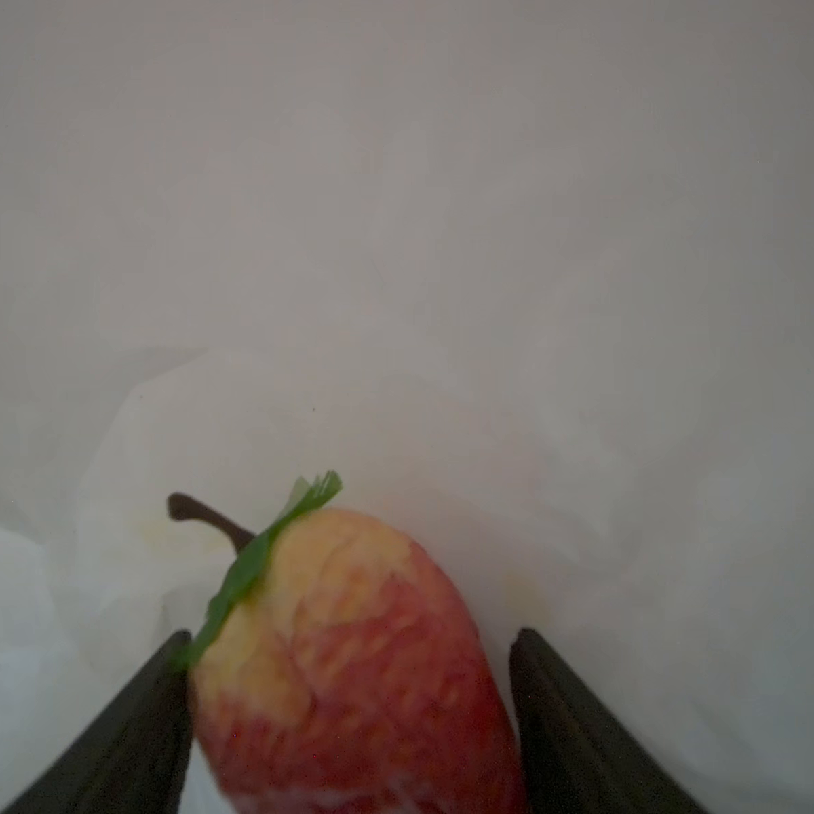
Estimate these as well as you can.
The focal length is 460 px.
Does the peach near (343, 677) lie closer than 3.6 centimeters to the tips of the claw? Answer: yes
